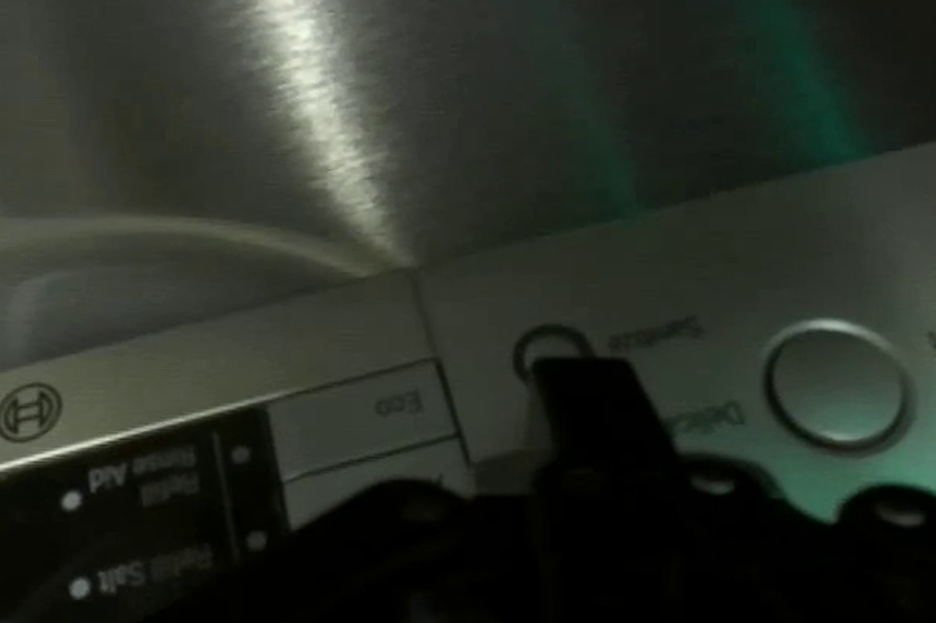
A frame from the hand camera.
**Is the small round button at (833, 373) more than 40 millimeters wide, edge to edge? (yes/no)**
no

